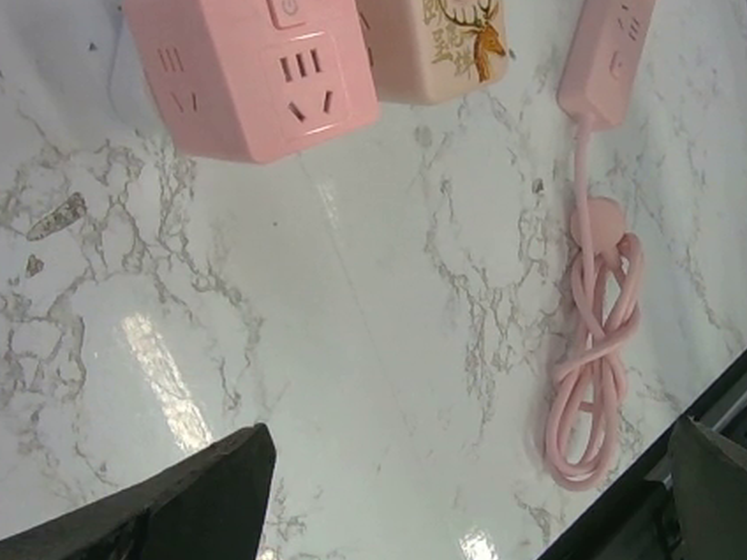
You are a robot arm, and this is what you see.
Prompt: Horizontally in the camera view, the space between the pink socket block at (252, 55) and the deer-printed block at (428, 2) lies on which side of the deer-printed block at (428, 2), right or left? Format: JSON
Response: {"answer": "left"}

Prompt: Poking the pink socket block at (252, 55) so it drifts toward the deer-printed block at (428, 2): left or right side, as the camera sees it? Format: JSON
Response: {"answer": "left"}

